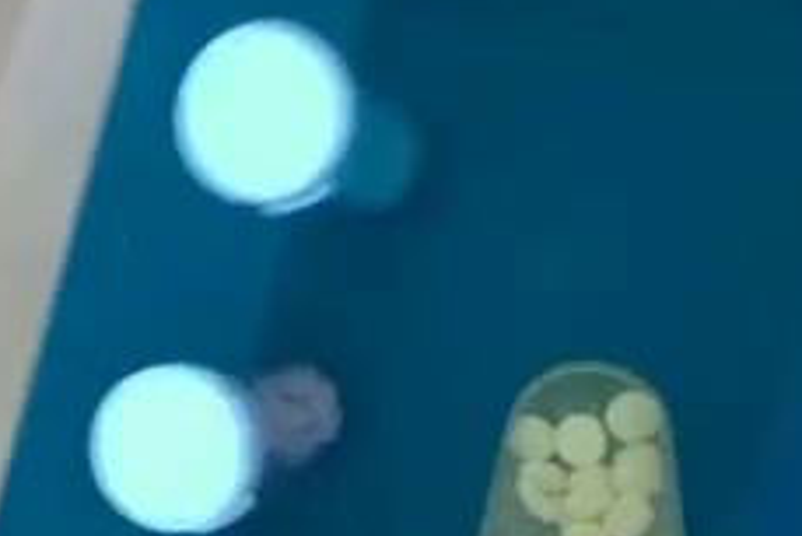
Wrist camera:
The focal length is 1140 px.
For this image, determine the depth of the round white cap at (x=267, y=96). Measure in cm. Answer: 16.7 centimetres.
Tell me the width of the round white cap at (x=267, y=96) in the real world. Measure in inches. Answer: 1.0 inches.
